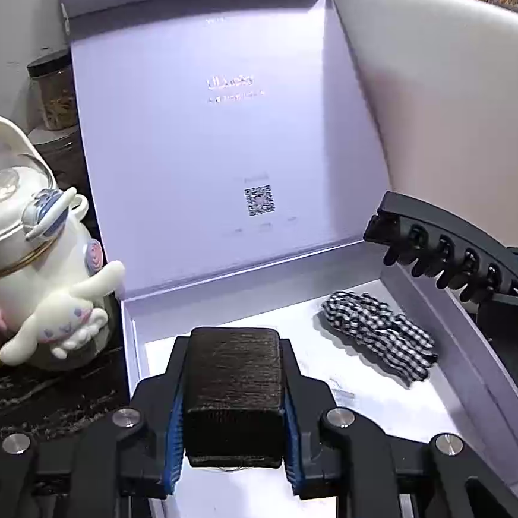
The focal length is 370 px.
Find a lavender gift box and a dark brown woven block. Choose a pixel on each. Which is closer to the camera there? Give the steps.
Lavender gift box: at (238, 172), depth ≈ 24.9 cm
Dark brown woven block: at (231, 365), depth ≈ 9.5 cm
Compare the depths: 9.5 < 24.9
Answer: dark brown woven block
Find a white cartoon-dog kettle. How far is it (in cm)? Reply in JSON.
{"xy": [17, 239], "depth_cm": 17.8}
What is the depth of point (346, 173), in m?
0.26
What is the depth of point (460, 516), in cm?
4.3
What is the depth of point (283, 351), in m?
0.10
